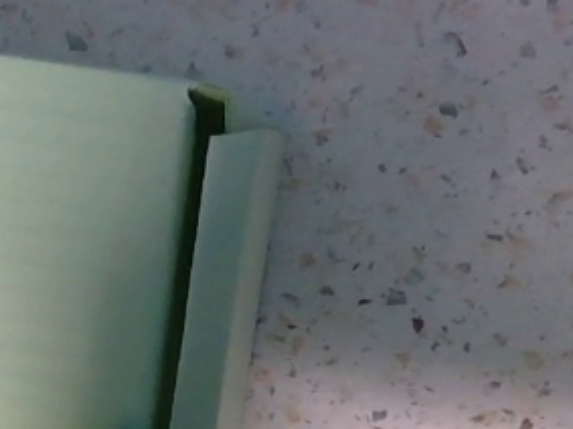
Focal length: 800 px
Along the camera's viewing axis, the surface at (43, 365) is 10.4 centimetres out.
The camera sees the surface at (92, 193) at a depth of 10.3 centimetres.
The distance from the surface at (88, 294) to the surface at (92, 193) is 1.3 centimetres.
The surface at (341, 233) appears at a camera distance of 13.1 centimetres.
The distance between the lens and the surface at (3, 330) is 10.5 centimetres.
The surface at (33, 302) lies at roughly 10.4 centimetres from the camera.
